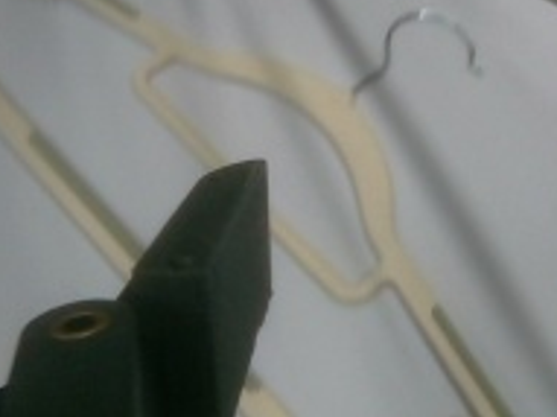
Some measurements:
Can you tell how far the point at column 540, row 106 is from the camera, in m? About 0.308m.
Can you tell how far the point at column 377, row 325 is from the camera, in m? About 0.264m.
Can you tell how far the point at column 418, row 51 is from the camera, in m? About 0.319m.
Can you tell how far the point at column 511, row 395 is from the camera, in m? About 0.253m.
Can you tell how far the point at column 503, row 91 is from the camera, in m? About 0.311m.
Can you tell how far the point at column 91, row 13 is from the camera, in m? About 0.319m.
